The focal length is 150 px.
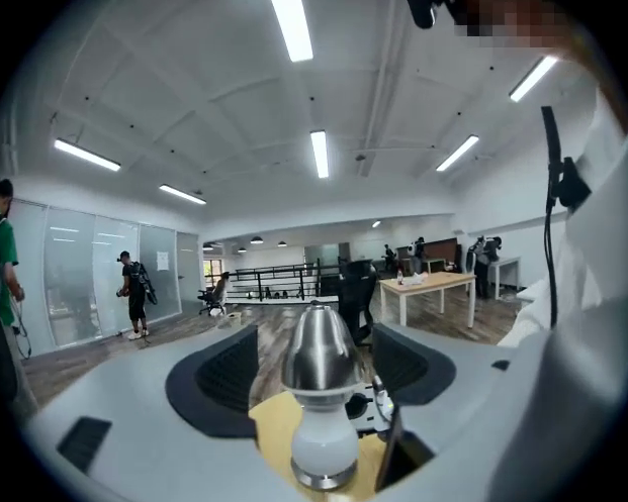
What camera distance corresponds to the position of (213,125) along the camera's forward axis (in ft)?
6.702

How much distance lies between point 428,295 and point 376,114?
4.201 metres

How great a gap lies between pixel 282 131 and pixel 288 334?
3745 mm

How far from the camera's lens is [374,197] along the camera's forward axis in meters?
3.879

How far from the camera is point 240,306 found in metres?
4.084

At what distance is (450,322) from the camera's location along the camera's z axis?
1.782 meters

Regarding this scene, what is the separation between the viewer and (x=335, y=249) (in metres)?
5.635

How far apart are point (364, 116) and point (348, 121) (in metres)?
0.312

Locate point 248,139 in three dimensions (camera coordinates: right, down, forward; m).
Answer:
(-1.365, -2.304, 2.607)

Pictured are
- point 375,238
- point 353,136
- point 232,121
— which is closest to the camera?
point 232,121

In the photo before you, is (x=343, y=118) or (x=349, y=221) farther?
(x=349, y=221)

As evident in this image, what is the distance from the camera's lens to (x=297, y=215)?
4.084m

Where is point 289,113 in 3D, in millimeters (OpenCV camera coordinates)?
(-429, -2403, 2110)

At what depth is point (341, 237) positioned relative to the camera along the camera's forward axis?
18.076ft

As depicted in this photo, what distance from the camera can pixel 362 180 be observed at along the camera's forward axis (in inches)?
154.51

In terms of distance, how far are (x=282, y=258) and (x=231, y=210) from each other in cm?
247.4

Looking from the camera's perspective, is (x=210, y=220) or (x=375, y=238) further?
(x=375, y=238)
